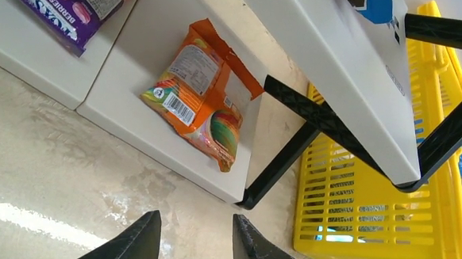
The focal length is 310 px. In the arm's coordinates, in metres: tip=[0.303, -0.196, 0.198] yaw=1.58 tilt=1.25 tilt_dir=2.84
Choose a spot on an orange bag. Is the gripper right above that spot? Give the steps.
Orange bag: at (196, 93)
Where the gripper would land: (63, 240)
Offset right in the image ~ 0.097 m
Offset up in the image ~ 0.159 m
Image right, in the arm's axes = (cos(yaw), sin(yaw)) = (cos(1.58), sin(1.58)) = (-0.009, 1.000)
Image up, in the arm's axes = (-sin(yaw), cos(yaw)) = (-1.000, -0.009)
Move = offset right * image right + offset up * image up = 0.097 * (-0.009, 1.000) + 0.159 * (-1.000, -0.009) = (-0.160, 0.096) m
Target = tip + move = (0.303, -0.196) + (-0.160, 0.096) = (0.143, -0.100) m
Length of the move = sqrt((-0.160)**2 + 0.096**2) = 0.187 m
Lined up (within 0.02 m)? 0.187 >= 0.02, so no
